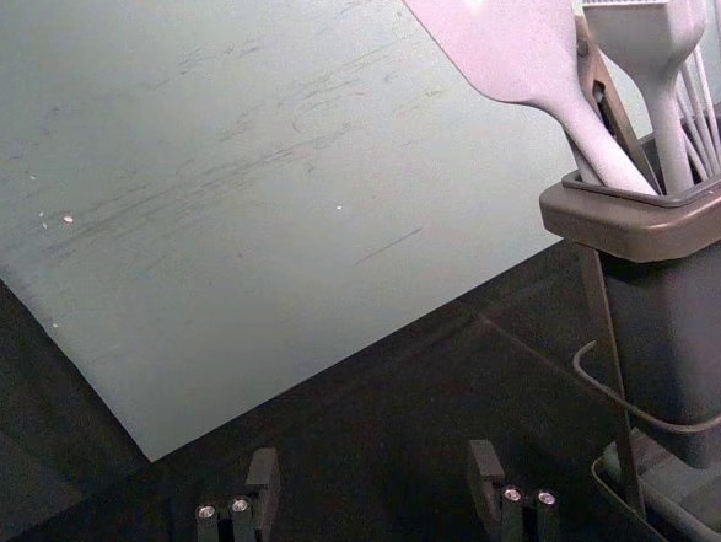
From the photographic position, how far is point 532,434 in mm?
309

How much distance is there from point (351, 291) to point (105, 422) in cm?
39.1

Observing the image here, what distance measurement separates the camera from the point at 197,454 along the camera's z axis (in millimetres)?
399

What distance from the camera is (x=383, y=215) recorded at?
0.728m

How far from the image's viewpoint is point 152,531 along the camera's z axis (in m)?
0.343

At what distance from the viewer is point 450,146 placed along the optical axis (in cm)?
72.9

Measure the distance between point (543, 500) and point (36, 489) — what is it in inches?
25.92

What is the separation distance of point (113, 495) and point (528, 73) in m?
0.428

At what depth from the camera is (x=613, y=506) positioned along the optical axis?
25.8 centimetres

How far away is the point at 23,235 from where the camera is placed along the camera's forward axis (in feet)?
1.906

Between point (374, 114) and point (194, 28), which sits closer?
point (194, 28)

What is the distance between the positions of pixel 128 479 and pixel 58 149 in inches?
15.51

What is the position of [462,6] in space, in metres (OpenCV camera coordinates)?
(0.030, -0.077, 0.141)

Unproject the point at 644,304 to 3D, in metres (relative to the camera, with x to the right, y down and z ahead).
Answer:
(0.099, 0.012, 0.168)

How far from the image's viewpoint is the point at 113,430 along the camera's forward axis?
0.663 m

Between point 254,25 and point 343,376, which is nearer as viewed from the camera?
point 343,376

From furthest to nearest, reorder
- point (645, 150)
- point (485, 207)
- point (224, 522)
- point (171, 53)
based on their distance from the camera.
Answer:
1. point (485, 207)
2. point (171, 53)
3. point (645, 150)
4. point (224, 522)

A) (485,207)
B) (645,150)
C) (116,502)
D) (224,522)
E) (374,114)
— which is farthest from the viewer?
(485,207)

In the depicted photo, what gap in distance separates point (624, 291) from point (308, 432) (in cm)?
26.9

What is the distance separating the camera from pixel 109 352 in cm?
65.9

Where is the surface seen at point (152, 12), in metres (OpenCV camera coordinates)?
(-0.241, -0.299, 0.553)

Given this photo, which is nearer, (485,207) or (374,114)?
(374,114)

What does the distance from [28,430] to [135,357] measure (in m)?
0.148
